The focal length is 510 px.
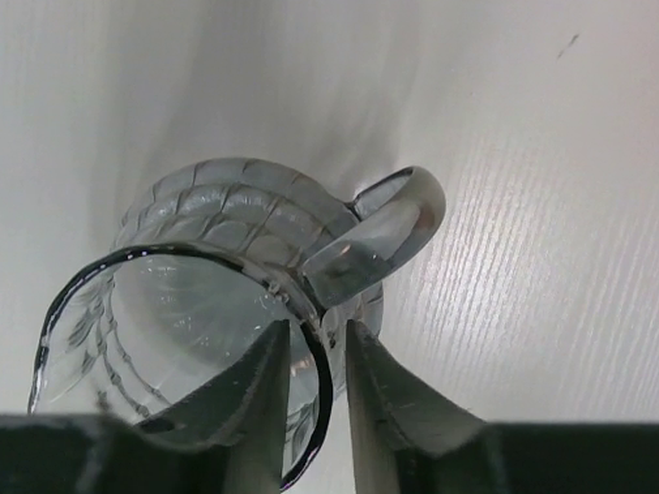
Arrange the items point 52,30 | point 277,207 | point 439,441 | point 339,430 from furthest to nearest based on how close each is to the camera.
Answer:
1. point 339,430
2. point 52,30
3. point 277,207
4. point 439,441

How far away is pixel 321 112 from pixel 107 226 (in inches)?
3.98

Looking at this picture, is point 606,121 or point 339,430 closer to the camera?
point 606,121

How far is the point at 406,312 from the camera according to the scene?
21.5 centimetres

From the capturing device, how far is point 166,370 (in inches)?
8.67

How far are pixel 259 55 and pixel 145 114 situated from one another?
51 mm

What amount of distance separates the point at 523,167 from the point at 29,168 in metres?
0.201

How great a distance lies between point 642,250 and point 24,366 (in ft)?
0.895

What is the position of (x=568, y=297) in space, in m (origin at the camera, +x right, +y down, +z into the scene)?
(0.099, 0.021, 0.211)

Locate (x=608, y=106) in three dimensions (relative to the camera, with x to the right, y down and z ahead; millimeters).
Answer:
(106, -53, 196)

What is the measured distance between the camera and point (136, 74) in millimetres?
202

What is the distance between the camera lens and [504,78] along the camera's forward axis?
196mm

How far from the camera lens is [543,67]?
195mm

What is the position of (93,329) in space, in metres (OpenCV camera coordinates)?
(-0.078, 0.027, 0.166)

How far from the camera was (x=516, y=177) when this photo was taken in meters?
0.203

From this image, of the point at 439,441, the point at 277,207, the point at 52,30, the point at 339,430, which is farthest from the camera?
the point at 339,430

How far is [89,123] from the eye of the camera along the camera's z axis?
8.11 inches

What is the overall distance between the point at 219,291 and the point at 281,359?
0.348 ft

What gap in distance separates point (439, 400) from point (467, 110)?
0.140m

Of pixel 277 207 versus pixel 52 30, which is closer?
pixel 277 207

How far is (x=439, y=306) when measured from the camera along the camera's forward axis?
214mm

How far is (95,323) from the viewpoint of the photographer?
6.61 inches
